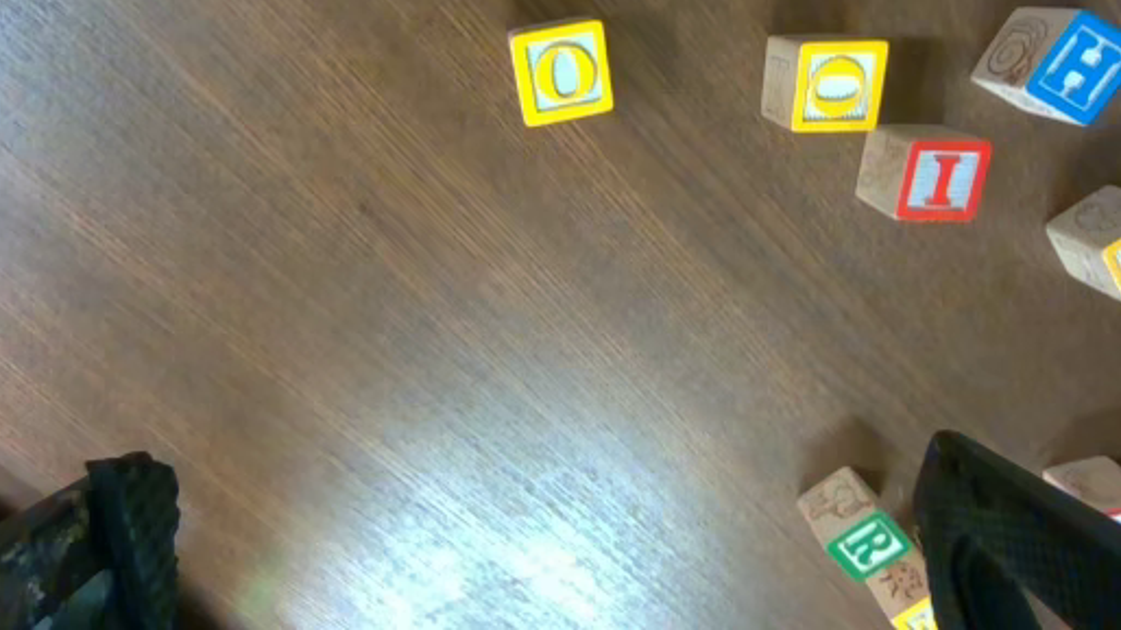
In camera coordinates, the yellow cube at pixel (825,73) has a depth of 236 millimetres.
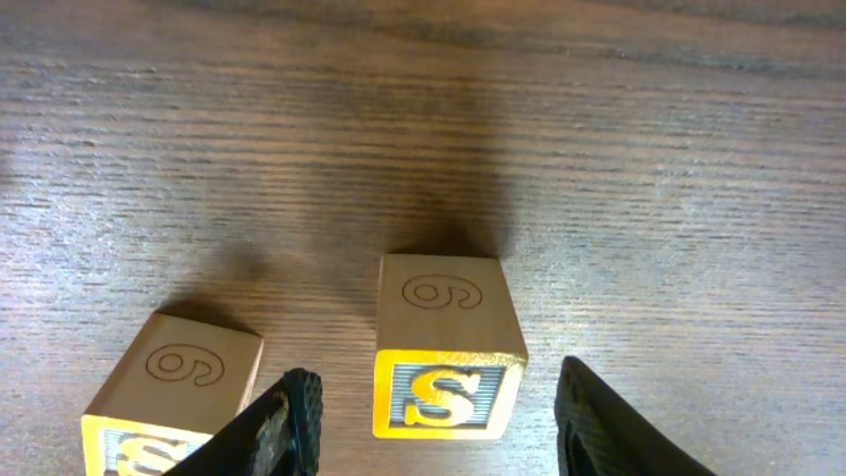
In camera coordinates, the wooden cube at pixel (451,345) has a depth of 89 millimetres.
